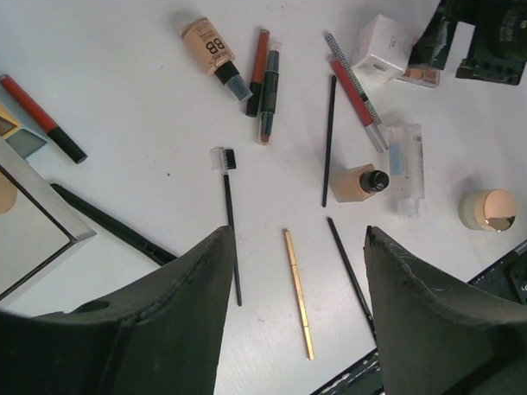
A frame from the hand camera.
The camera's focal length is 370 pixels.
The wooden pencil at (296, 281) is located 11.8 inches from the end effector's fingertips.
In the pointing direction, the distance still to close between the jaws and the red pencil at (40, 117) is 7.9 inches.
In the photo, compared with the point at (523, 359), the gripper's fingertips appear higher.
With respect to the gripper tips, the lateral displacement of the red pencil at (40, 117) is 10.0 inches to the left.
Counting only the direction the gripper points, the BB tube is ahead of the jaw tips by 11.0 inches.
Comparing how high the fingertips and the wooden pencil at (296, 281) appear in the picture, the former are higher.
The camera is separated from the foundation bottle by 15.7 inches.
